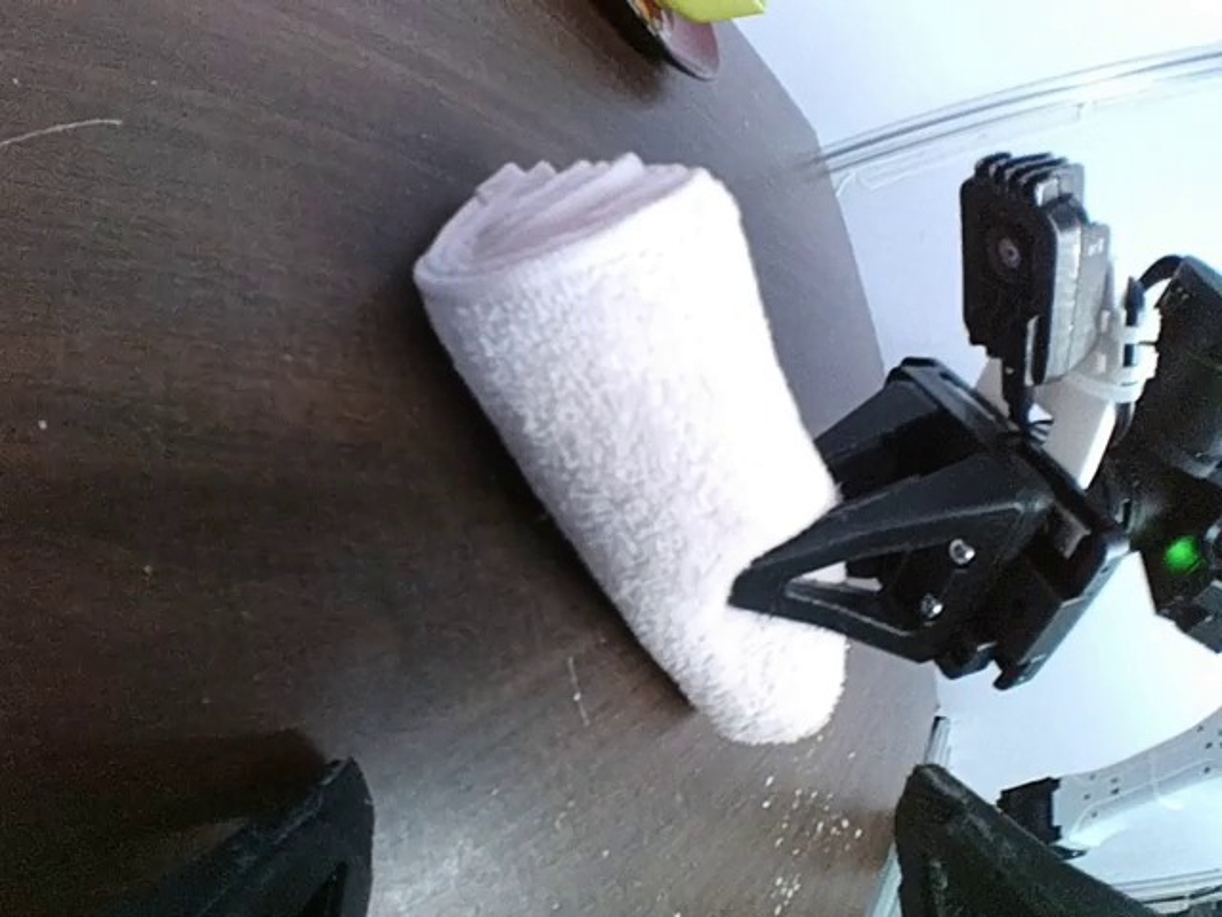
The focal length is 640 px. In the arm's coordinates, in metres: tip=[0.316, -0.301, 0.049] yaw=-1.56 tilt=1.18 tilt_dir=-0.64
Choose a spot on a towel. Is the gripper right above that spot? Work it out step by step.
Towel: at (592, 295)
Where the gripper would land: (459, 789)
Gap right in the image ~ -0.021 m, after correcting for the viewing angle (in raw pixels, the point is right of the landing spot)
Gap up in the image ~ 0.082 m
Image right, in the arm's axes = (cos(yaw), sin(yaw)) = (cos(-1.56), sin(-1.56)) = (0.011, -1.000)
Image up, in the arm's axes = (-sin(yaw), cos(yaw)) = (1.000, 0.011)
Move = gap right * image right + gap up * image up = -0.021 * (0.011, -1.000) + 0.082 * (1.000, 0.011) = (0.082, 0.022) m
Goal = tip + move = (0.316, -0.301) + (0.082, 0.022) = (0.398, -0.279) m
Distance to move = sqrt(0.082**2 + 0.022**2) = 0.085 m
Lined up (within 0.02 m)? 0.085 >= 0.02, so no
